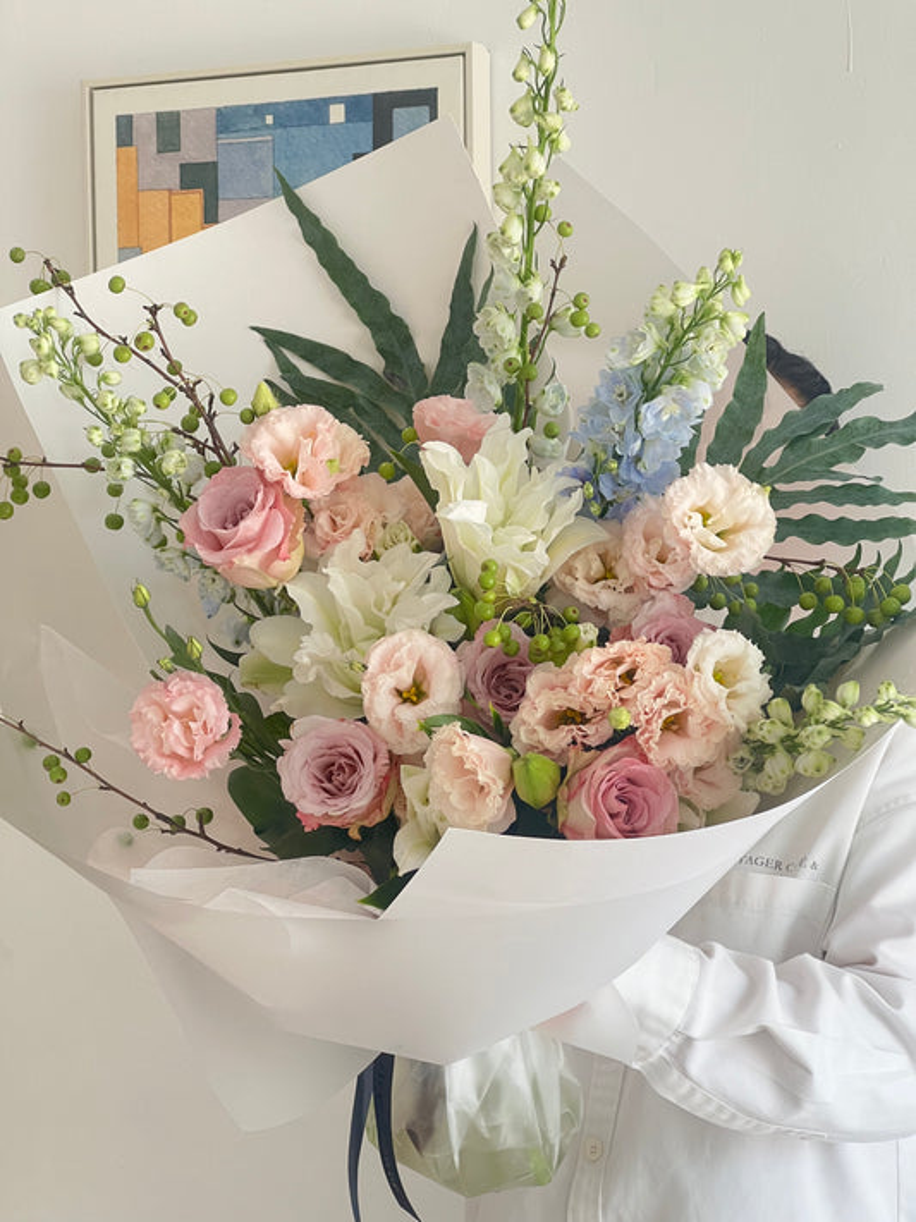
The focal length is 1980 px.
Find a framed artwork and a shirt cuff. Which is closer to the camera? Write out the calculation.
Framed artwork: at (258, 136), depth ≈ 166.5 cm
Shirt cuff: at (659, 992), depth ≈ 120.2 cm
Compare the depths: 120.2 < 166.5
Closer to the camera: shirt cuff
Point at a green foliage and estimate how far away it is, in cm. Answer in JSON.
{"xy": [387, 337], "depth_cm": 133.3}
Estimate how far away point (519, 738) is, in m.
1.133
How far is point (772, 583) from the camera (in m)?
1.233
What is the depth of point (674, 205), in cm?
157.6
